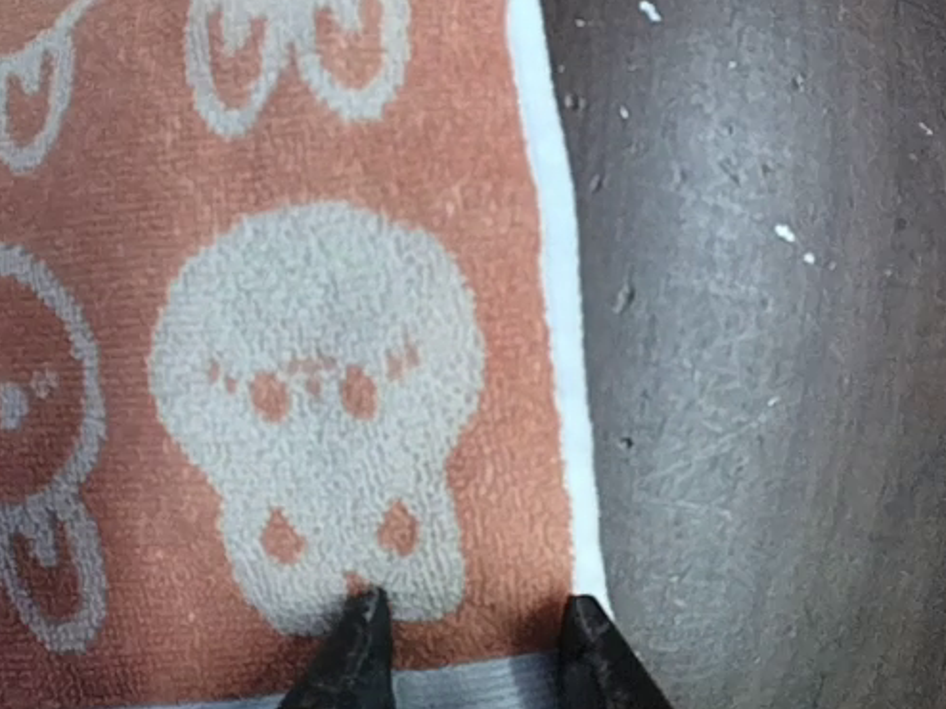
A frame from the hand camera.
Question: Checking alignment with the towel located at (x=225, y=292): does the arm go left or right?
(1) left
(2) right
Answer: 1

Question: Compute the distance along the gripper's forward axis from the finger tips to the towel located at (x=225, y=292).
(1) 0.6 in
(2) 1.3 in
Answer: 1

